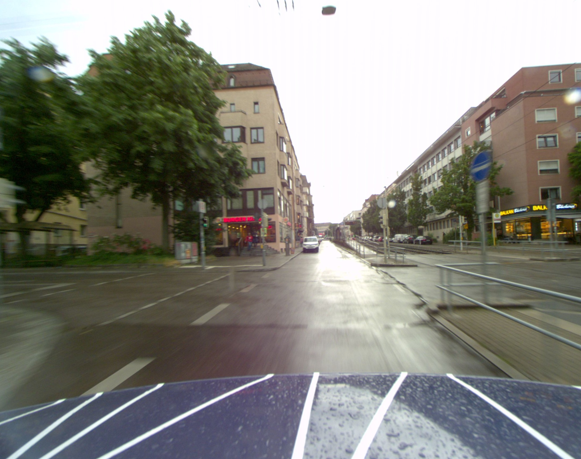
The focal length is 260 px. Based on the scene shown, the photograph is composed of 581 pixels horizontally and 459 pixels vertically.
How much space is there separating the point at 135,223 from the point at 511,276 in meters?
28.9

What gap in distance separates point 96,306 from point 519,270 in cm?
1517

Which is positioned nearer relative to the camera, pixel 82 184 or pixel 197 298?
pixel 197 298

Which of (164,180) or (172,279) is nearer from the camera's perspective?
(172,279)

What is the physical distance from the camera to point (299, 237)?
47.7 meters

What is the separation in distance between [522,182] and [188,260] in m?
33.6

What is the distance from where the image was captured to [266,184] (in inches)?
1091

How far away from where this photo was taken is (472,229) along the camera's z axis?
99.9 feet

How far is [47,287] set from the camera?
434 inches

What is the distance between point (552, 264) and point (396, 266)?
279 inches

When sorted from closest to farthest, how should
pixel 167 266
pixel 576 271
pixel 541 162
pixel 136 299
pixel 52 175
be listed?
pixel 136 299 < pixel 576 271 < pixel 167 266 < pixel 52 175 < pixel 541 162

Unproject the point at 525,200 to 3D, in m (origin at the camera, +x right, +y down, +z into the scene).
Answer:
(25.32, -3.14, 25.57)

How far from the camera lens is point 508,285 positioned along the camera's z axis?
7396 mm

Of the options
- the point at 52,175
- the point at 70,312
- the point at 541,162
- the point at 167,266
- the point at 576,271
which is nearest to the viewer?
the point at 70,312

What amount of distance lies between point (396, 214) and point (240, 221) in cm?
4322

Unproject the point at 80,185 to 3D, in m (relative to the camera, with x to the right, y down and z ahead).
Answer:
(-13.77, -2.88, 19.03)

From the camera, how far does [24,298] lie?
9.05m

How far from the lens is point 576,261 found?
36.8 feet

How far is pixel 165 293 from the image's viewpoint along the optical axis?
29.1ft

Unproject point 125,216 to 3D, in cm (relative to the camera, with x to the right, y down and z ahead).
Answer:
(-1542, -112, 2656)

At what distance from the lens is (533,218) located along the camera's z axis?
25.1 m

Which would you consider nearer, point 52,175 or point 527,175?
point 52,175

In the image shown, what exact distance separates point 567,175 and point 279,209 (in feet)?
99.6
